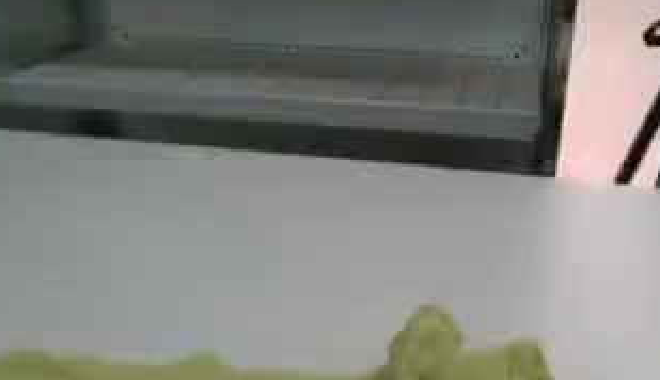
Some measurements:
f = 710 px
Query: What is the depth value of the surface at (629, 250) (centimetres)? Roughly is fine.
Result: About 42 centimetres from the camera.
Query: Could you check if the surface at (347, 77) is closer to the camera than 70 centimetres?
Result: no
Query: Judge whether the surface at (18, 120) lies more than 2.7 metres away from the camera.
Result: no
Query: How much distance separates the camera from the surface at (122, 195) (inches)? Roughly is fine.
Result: I'd say 21 inches.
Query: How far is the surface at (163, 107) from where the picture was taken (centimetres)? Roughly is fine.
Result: It's 115 centimetres away.
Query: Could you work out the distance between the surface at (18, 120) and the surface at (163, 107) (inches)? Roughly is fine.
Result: 15 inches
